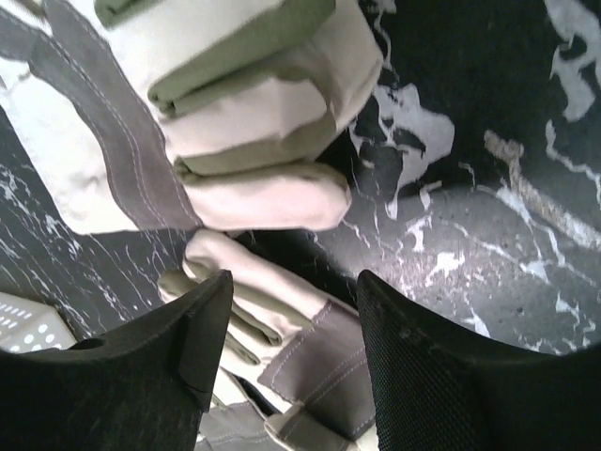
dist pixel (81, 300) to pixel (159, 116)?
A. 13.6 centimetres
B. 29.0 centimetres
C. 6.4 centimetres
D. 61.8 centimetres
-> B
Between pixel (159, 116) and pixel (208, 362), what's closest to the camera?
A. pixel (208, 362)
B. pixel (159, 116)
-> A
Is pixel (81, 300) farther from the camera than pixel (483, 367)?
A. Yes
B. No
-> A
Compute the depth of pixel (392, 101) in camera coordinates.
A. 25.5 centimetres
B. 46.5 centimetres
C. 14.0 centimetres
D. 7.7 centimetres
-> C
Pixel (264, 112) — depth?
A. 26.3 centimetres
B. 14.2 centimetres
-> B
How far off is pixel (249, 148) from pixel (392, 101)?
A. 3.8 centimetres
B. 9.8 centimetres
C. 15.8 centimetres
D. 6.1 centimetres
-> D
